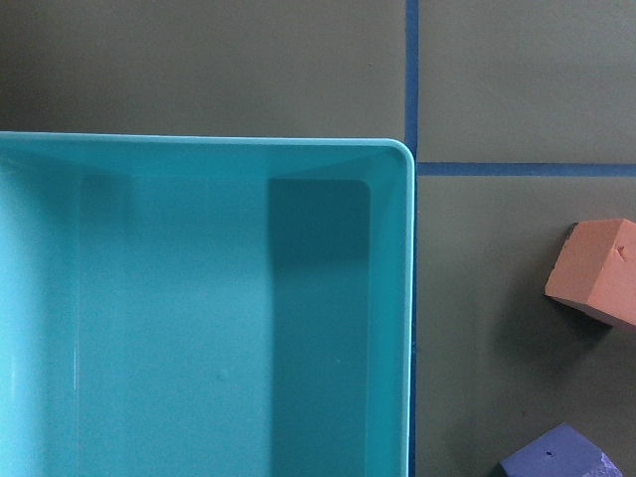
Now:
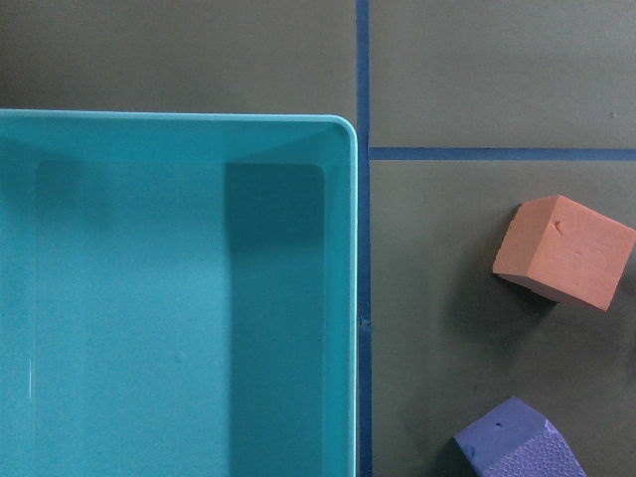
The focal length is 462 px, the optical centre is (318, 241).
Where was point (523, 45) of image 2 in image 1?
[582, 53]
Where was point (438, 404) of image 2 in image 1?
[484, 429]
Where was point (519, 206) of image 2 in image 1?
[574, 225]
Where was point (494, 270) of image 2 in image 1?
[546, 292]
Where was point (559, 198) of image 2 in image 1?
[624, 222]
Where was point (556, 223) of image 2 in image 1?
[620, 248]
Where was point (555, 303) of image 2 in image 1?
[610, 327]
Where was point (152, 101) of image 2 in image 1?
[194, 114]
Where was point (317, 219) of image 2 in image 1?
[362, 236]
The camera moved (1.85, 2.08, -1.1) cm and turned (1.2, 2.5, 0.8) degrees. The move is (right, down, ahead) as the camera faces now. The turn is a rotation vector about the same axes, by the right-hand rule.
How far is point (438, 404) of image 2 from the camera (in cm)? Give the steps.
In image 1: (484, 429)
Lens distortion: small
Corrected for the turn = (484, 429) rotated by (-1.2, -2.5, -0.8) degrees = (466, 435)
Shift in y = 435 - 404 = 31 px
Pixels from centre = 435 - 241 = 194 px
Depth = (focal length × move down - pixels from centre × move ahead) / shift = (462 × 2.08 - 194 × (-1.1)) / 31 = (960.96 - (-213.4)) / 31 = 1174.36 / 31 = 37.9 cm
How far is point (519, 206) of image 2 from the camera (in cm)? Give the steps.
In image 1: (574, 225)
Lens distortion: small
Corrected for the turn = (574, 225) rotated by (-1.2, -2.5, -0.8) degrees = (548, 232)
Shift in x = 548 - 519 = 29 px
Pixels from centre = 548 - 318 = 230 px
Depth = (focal length × move right - pixels from centre × move ahead) / shift = (462 × 1.85 - 230 × (-1.1)) / 29 = (854.7 - (-253)) / 29 = 1107.7 / 29 = 38.2 cm
